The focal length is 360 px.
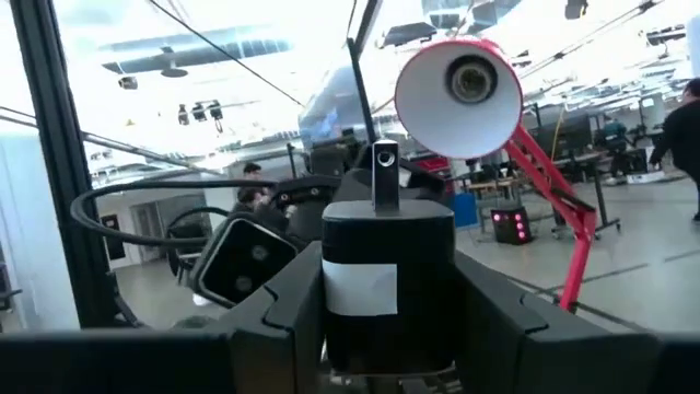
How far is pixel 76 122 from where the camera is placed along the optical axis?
46.4cm

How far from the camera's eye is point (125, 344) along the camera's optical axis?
0.116ft

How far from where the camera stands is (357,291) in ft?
0.268

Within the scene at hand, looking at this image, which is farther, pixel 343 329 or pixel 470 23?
pixel 470 23

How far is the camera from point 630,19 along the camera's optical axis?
13.965 feet

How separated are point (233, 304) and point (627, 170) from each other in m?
6.039

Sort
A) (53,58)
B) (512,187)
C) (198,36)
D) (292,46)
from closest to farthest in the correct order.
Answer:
(53,58) < (198,36) < (292,46) < (512,187)

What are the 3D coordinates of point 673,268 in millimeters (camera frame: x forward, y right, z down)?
(3037, 2776, 599)

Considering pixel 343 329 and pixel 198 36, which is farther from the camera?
pixel 198 36

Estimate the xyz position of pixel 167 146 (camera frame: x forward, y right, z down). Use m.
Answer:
(4.265, -2.198, -0.637)

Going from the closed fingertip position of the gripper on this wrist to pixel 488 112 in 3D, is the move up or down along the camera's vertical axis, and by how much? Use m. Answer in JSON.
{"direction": "up", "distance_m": 0.108}

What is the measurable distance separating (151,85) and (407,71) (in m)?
4.594

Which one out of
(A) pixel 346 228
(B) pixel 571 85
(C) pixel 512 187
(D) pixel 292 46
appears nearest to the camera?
(A) pixel 346 228

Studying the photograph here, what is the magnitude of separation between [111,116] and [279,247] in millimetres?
4611

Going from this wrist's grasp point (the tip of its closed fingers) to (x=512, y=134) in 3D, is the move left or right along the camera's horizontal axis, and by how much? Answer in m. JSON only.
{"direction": "right", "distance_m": 0.144}

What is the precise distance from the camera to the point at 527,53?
4366mm

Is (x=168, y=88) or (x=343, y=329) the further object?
(x=168, y=88)

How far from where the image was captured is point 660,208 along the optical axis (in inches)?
192.71

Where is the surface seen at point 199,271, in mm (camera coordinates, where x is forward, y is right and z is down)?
(176, -75, 36)

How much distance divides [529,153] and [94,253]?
58.8 cm

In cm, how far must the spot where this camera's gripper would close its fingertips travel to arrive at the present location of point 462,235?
589.7

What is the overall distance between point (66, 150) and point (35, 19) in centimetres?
17.3

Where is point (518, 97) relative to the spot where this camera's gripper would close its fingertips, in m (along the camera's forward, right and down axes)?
(0.221, 0.146, -0.113)

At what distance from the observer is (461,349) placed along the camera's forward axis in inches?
3.50

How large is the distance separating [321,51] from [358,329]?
14.085 feet

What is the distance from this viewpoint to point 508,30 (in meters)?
4.152

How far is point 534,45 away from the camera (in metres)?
4.306
